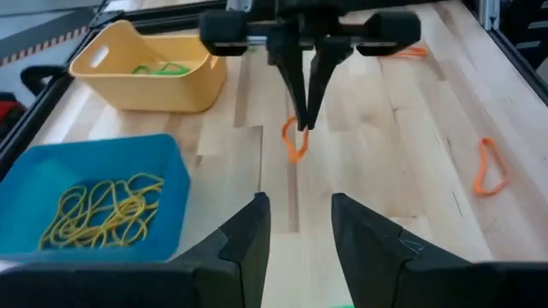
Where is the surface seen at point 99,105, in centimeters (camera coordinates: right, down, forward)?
(-29.0, -8.4, 45.1)

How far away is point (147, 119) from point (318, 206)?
0.949ft

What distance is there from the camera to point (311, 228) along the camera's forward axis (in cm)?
29.1

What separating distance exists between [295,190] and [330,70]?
140mm

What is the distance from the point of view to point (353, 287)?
8.4 centimetres

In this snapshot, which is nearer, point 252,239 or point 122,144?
point 252,239

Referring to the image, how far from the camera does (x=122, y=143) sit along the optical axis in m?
0.31

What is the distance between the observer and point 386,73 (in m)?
0.42

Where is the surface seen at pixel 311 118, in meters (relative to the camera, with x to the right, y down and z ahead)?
(0.032, -0.035, 0.257)

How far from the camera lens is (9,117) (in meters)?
1.33

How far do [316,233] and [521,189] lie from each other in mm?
221

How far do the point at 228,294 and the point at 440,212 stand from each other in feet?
0.98

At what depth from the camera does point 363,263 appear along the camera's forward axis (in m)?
0.08

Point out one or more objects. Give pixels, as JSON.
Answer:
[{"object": "orange rubber band", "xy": [299, 131]}]

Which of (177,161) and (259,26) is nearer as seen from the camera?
(259,26)

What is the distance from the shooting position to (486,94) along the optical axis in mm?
370

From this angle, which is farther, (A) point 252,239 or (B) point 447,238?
(B) point 447,238

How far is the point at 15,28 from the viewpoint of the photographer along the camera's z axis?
8.562ft
